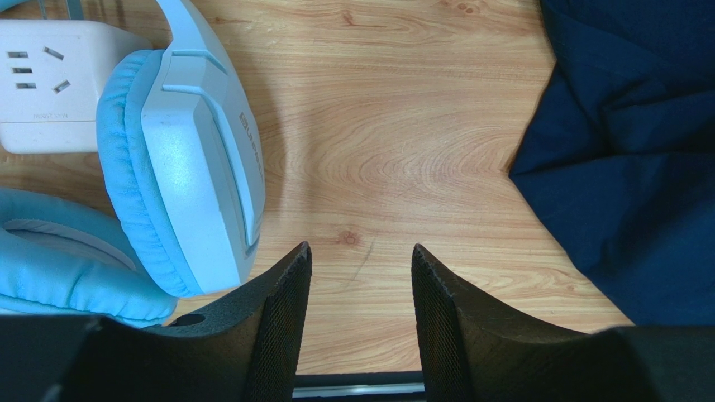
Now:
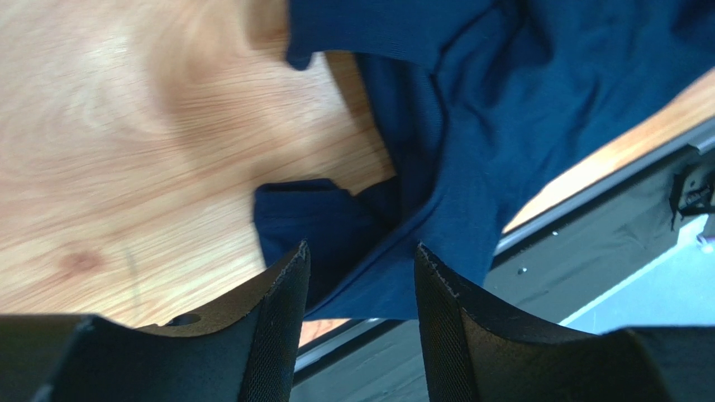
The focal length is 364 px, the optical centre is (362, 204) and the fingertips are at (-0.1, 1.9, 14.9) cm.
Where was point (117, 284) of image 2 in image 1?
[353, 260]
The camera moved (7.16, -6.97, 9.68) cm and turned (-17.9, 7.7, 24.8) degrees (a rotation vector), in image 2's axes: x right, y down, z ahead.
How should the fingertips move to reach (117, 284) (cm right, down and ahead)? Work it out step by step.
Same point in image 1: (353, 260)
Lens distortion: small
Corrected for the turn = (353, 260) rotated by (17.9, -7.7, -24.8) degrees = (305, 158)
Shift in x = 305 - 117 = 188 px
Pixels from centre = 305 - 362 = -57 px
Depth = (focal length * move right - pixels from centre * move ahead) / shift = (364 * 7.16 - (-57) * 9.68) / 188 = (2606.24 - (-551.76)) / 188 = 3158 / 188 = 16.8 cm
Right of the camera ≈ -11.5 cm
Down from the camera ≈ 3.7 cm
From the fingertips = (right, down, depth) - fingertips = (-11.5, 3.7, 16.8) - (-0.1, 1.9, 14.9) = (-11.4, 1.8, 1.9) cm
If I closed now, would that point be between the fingertips? no
